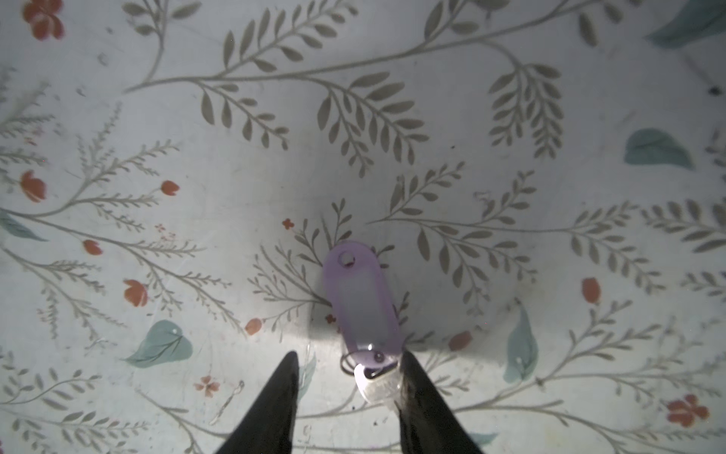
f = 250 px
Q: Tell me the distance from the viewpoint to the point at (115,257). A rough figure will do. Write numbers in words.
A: one hundred six millimetres
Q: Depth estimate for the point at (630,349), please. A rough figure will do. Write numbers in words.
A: ninety-seven millimetres
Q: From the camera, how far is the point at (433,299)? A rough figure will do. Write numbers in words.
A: ninety-nine millimetres
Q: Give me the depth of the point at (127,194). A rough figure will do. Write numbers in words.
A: one hundred millimetres
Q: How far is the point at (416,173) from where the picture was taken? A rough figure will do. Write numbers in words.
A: ninety-one millimetres
